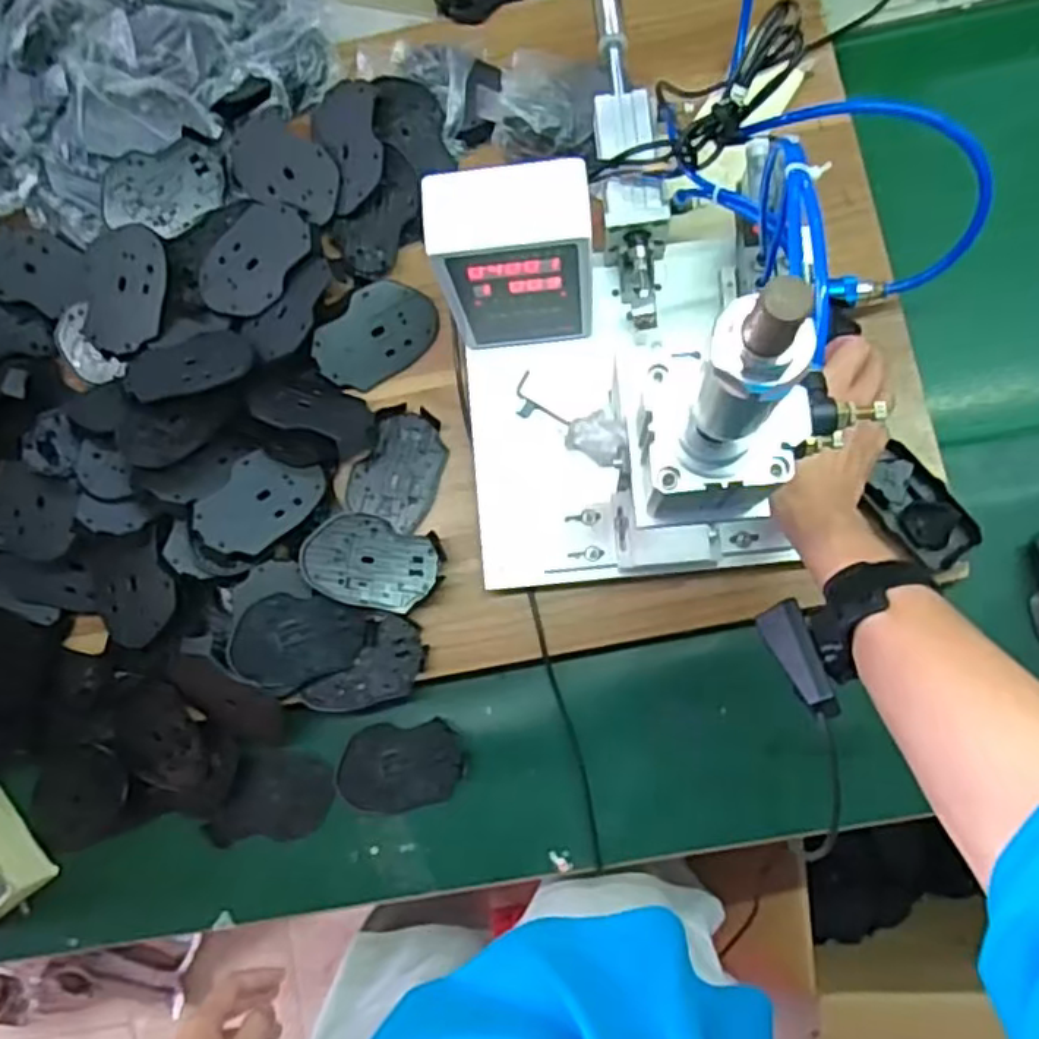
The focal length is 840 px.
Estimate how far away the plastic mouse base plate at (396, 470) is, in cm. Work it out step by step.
Endpoints: (424, 409), (378, 518)
Physical size ≈ 10.2 cm
Size in pixels = √((424 - 378)² + (518 - 409)²) = 118 px
Depth = focal length · physical size / size in pixels = 840 · 10.2 / 118 = 72.6 cm
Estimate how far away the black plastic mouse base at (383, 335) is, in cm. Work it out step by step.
Endpoints: (330, 382), (421, 292)
Physical size ≈ 11.3 cm
Size in pixels = √((421 - 330)² + (382 - 292)²) = 128 px
Depth = focal length · physical size / size in pixels = 840 · 11.3 / 128 = 74.2 cm
